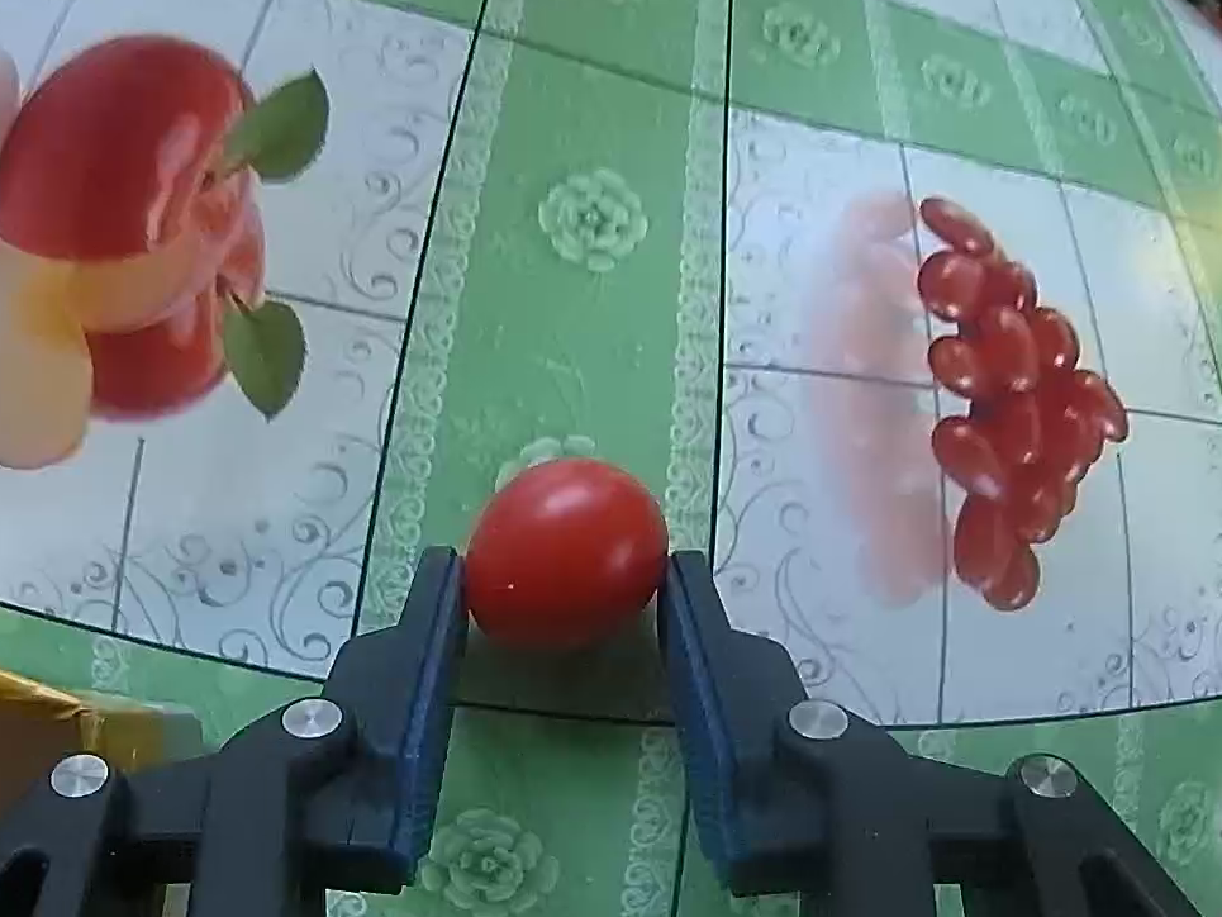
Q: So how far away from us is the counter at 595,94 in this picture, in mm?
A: 164
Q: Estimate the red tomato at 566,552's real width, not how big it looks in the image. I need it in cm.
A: 3
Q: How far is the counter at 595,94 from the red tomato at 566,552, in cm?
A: 10
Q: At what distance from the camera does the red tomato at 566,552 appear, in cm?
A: 11
